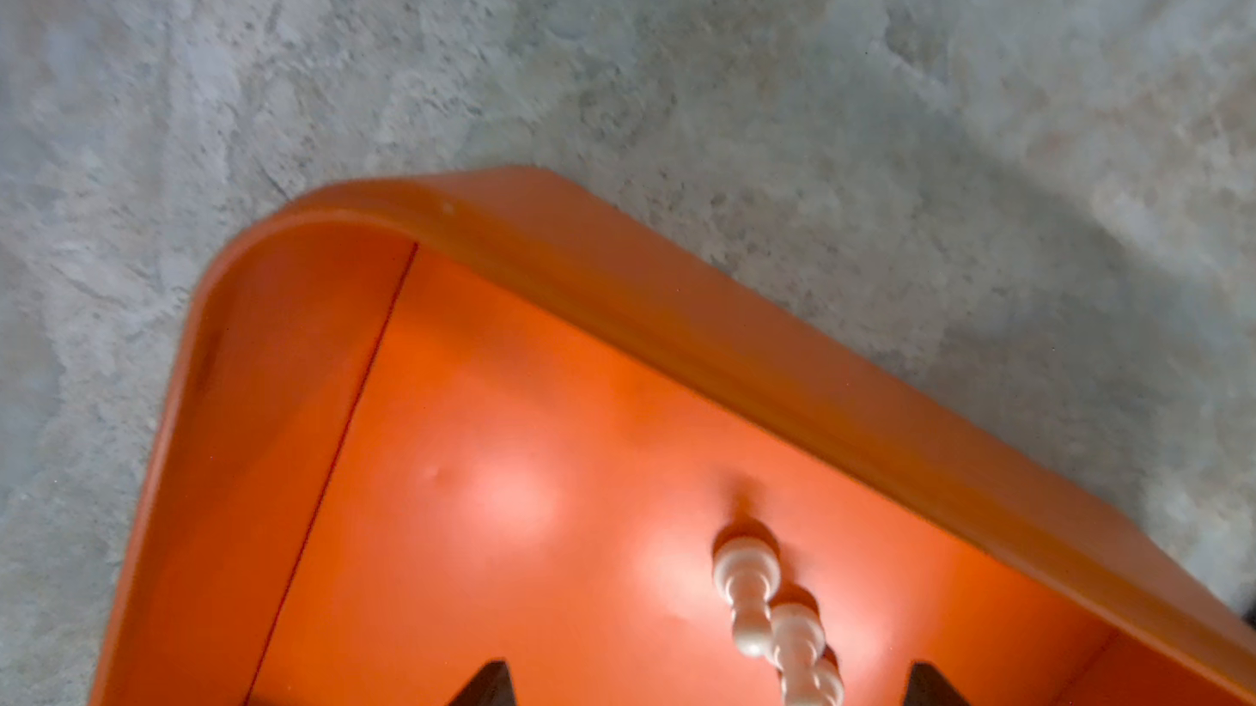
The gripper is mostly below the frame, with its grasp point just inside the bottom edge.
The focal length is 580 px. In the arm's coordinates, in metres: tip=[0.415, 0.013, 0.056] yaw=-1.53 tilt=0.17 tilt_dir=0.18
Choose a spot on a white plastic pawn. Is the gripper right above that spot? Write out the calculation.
White plastic pawn: pixel (744, 563)
Where the gripper would land: (706, 532)
Gap right in the picture ≈ 0.009 m
Gap up in the picture ≈ -0.003 m
Picture right, in the arm's axes = (cos(yaw), sin(yaw)) = (cos(-1.53), sin(-1.53)) = (0.041, -0.999)
Picture up, in the arm's axes = (-sin(yaw), cos(yaw)) = (0.999, 0.041)
Move = gap right × picture right + gap up × picture up = 0.009 × (0.041, -0.999) + (-0.003) × (0.999, 0.041) = (-0.003, -0.009) m
New position = tip + move = (0.415, 0.013) + (-0.003, -0.009) = (0.412, 0.004) m
Distance to move = √((-0.003)² + (-0.009)²) = 0.009 m
Lined up (within 0.02 m)? 0.009 < 0.02, so yes
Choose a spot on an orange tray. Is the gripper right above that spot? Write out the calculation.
Orange tray: pixel (480, 413)
Where the gripper would land: (706, 532)
Gap right in the picture ≈ -0.049 m
Gap up in the picture ≈ 0.028 m
Picture right, in the arm's axes = (cos(yaw), sin(yaw)) = (cos(-1.53), sin(-1.53)) = (0.041, -0.999)
Picture up, in the arm's axes = (-sin(yaw), cos(yaw)) = (0.999, 0.041)
Move = gap right × picture right + gap up × picture up = -0.049 × (0.041, -0.999) + 0.028 × (0.999, 0.041) = (0.026, 0.050) m
New position = tip + move = (0.415, 0.013) + (0.026, 0.050) = (0.441, 0.063) m
Distance to move = √(0.026² + 0.050²) = 0.056 m
Lined up (within 0.02 m)? 0.056 ≥ 0.02, so no
